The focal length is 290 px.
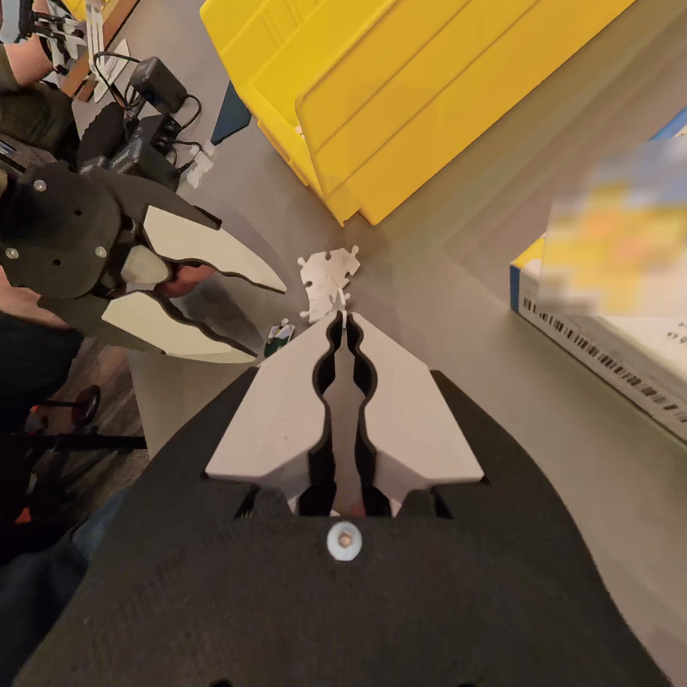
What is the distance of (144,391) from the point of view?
290mm

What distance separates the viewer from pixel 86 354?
1954 millimetres

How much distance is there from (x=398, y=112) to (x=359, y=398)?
0.16 metres

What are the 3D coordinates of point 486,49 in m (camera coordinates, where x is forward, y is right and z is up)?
(0.147, 0.073, 0.150)

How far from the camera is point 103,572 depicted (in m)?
0.05

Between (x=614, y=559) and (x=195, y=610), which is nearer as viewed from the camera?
(x=195, y=610)

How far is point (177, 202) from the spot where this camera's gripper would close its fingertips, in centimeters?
12.6

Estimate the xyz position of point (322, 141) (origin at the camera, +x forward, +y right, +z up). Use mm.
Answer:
(143, -10, 100)

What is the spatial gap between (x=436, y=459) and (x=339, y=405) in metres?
0.12

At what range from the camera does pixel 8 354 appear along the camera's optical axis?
0.24 meters

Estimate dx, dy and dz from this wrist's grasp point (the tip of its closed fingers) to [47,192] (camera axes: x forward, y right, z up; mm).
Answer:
(7, -164, 69)

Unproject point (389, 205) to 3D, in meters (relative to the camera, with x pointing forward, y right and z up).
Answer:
(0.202, 0.032, 0.097)

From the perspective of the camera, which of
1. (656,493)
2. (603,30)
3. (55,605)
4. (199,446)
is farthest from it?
(55,605)

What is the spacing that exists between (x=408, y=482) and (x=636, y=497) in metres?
0.11

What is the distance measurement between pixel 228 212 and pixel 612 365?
35.2 cm

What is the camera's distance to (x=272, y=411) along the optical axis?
8.0 cm

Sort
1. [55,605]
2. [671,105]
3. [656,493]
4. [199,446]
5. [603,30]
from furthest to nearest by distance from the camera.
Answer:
[55,605]
[603,30]
[671,105]
[656,493]
[199,446]

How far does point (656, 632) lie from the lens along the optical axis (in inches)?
3.98

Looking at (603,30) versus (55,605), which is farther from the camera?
(55,605)

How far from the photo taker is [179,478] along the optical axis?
0.206 ft

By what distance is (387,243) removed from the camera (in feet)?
0.67

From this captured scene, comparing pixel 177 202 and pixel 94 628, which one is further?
pixel 177 202

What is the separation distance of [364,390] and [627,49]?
24.9 centimetres

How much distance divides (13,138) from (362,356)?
185.7 centimetres

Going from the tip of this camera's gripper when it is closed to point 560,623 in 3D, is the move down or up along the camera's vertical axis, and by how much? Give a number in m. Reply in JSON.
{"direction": "down", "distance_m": 0.055}

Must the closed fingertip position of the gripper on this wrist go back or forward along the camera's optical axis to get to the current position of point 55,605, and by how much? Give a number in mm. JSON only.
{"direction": "forward", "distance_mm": 65}

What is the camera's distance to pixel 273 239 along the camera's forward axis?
10.50 inches
